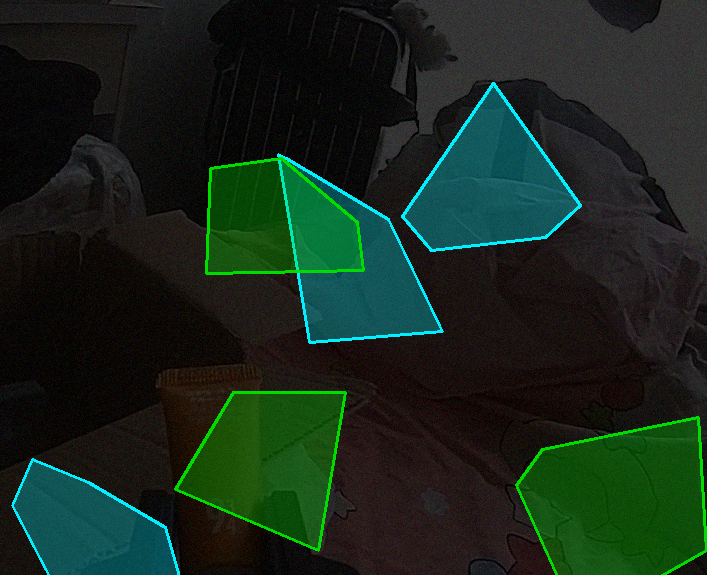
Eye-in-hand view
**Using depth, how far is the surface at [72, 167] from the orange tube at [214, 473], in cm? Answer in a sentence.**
A string stretched from the surface at [72, 167] to the orange tube at [214, 473] would measure 54.4 cm.

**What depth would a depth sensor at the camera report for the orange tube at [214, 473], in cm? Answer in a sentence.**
In this image, the depth of the orange tube at [214, 473] is roughly 11.4 cm.

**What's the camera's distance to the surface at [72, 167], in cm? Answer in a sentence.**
The surface at [72, 167] has a depth from the camera of 57.1 cm.

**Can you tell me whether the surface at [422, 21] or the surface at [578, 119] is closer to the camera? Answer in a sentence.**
Of the surface at [422, 21] and the surface at [578, 119], the camera is closer to the surface at [578, 119].

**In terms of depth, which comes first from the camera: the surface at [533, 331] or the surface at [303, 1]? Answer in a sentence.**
Between the surface at [533, 331] and the surface at [303, 1], the one that comes first in depth is the surface at [533, 331].

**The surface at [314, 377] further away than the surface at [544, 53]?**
no

